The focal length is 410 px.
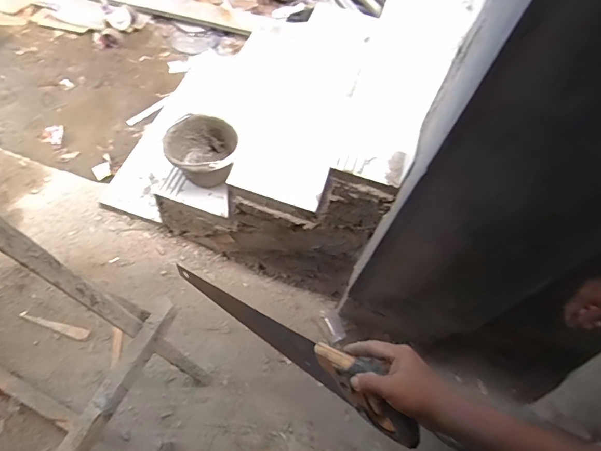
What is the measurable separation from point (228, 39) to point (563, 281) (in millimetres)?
2256

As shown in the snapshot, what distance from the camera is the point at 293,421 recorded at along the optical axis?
1.310 m

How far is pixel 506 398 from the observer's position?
4.595ft

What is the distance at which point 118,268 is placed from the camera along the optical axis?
1.508 metres

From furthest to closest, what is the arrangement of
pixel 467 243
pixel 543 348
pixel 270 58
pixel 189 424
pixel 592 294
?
pixel 270 58 → pixel 543 348 → pixel 189 424 → pixel 467 243 → pixel 592 294

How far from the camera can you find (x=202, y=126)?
140.2 centimetres

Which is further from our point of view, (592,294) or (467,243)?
(467,243)

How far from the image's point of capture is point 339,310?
4.824 feet

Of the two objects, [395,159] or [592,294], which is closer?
[592,294]

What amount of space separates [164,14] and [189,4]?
16.9 centimetres

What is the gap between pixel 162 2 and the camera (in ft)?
8.132

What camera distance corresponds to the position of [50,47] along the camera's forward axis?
7.535 feet

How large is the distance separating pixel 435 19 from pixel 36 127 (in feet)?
6.421

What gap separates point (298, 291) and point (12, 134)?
1726 millimetres

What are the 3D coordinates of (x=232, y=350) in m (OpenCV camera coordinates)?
(-0.236, 0.436, 1.426)

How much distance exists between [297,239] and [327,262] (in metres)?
0.147

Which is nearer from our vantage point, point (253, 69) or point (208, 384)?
point (208, 384)

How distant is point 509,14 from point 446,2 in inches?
41.55

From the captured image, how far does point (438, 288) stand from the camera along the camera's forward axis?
3.668 feet

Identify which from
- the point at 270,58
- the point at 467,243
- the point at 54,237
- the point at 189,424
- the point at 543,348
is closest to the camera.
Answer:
the point at 467,243

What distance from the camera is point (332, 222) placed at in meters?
1.199

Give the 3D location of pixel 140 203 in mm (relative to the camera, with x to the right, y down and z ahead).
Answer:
(-633, -87, 1588)

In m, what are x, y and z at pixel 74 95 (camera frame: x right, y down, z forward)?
(-1.263, -0.728, 2.213)
